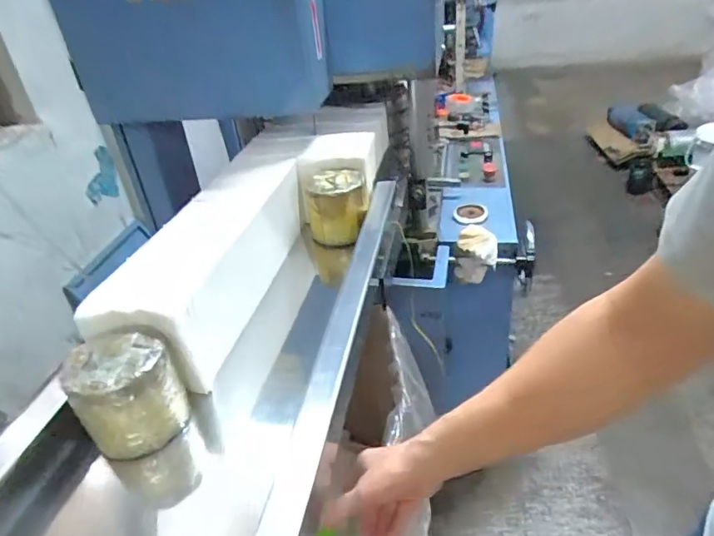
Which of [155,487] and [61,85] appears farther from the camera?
[61,85]

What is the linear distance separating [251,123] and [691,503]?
141.3cm

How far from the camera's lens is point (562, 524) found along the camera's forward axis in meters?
1.333

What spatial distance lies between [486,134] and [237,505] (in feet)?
5.164

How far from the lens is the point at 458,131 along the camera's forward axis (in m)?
1.578

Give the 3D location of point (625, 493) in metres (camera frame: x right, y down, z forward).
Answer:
(0.717, 0.604, 1.327)

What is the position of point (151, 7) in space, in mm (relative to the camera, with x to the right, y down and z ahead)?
(-347, -441, 840)

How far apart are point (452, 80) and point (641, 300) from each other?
6.304 ft

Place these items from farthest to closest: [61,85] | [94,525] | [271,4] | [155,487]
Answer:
[94,525] > [61,85] > [271,4] > [155,487]

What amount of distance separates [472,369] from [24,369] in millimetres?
1177

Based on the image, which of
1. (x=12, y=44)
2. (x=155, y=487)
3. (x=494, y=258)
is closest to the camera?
(x=155, y=487)

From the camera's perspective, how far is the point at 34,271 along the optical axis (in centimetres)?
135.5

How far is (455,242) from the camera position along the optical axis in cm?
105.1

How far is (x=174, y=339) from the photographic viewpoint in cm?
51.6

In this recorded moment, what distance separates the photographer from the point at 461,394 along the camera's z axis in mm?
1226

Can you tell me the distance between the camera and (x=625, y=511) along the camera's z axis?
1315 millimetres

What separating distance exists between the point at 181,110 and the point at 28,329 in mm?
725

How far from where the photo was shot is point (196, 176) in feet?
3.276

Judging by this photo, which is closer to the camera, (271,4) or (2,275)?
(271,4)

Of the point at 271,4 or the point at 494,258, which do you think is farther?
the point at 494,258

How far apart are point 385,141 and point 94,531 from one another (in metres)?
1.538

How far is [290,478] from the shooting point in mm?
422

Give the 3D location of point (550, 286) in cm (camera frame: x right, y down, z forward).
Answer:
(86.8, 8.4, 222.7)
